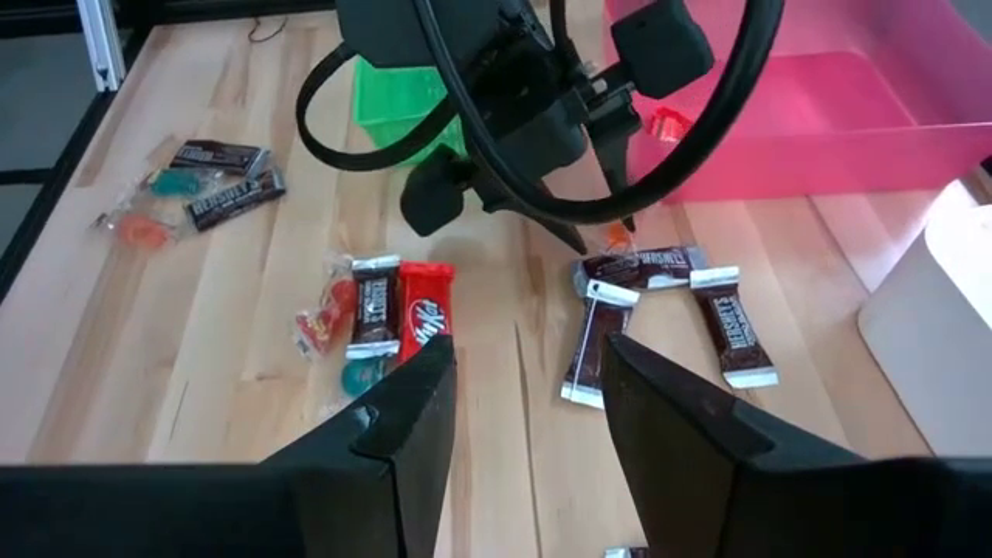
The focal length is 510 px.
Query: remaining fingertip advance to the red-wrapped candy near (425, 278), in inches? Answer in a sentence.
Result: To be level with the red-wrapped candy near (425, 278), the gripper must still advance 8.5 inches.
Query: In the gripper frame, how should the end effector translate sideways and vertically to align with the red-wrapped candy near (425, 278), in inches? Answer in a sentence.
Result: To center the red-wrapped candy near (425, 278) on the tool axis, the gripper moves 2.2 inches left and 2.5 inches down.
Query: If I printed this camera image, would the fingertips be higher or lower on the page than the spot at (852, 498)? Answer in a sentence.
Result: The fingertips are higher in the camera image.
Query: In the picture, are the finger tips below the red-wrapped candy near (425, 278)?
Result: Yes.
